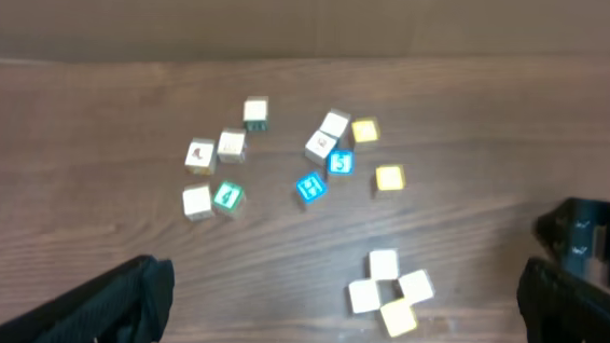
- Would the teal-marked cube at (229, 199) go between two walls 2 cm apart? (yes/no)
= no
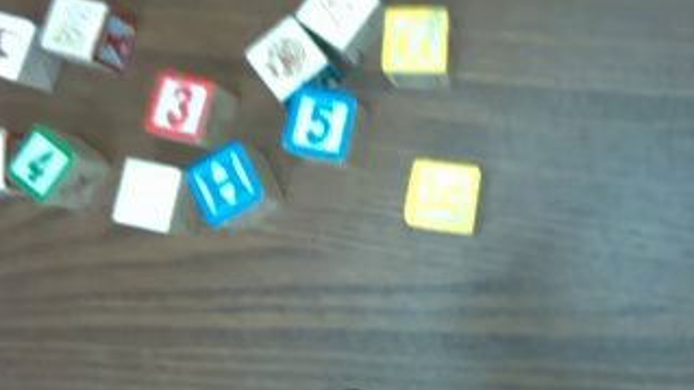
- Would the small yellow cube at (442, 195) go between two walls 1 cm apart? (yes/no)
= no
